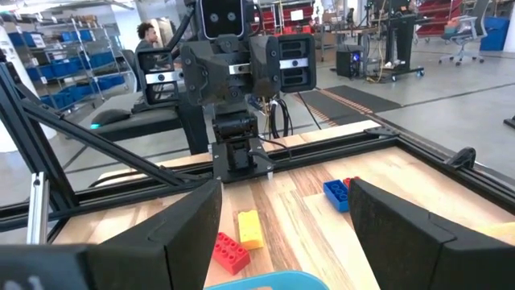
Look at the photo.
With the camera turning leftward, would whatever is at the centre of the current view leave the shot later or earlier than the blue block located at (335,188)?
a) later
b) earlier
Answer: a)
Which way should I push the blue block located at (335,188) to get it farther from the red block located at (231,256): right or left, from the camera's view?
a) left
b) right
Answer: b)
